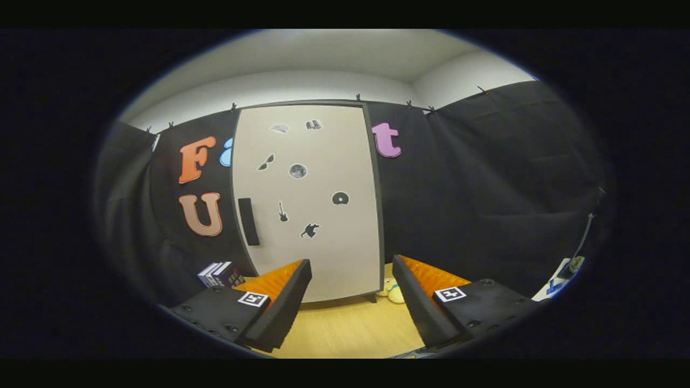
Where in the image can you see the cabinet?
(309, 199)

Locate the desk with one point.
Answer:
(345, 331)

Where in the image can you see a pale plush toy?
(392, 291)

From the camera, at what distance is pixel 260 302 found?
2.71 inches
